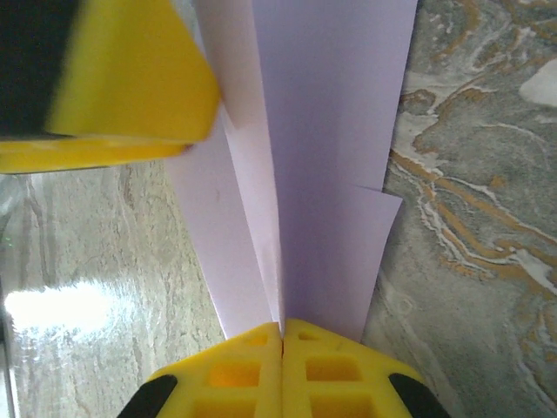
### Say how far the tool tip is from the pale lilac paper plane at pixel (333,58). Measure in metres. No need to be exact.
0.08m.

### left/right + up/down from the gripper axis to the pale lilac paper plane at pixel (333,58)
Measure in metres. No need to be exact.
Right by 0.02m, then up by 0.07m.

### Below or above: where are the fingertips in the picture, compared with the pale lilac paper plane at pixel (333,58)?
Below.

